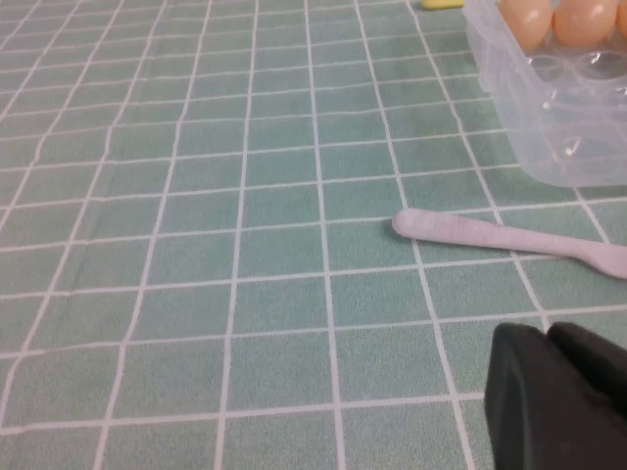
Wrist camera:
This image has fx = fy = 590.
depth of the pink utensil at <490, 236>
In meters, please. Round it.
0.29 m
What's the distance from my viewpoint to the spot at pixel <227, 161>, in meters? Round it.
0.37 m
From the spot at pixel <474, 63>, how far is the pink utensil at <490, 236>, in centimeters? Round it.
20 cm
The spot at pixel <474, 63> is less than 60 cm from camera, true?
yep
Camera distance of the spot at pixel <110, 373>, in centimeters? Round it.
25 cm
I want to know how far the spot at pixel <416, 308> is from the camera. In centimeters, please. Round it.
27 cm
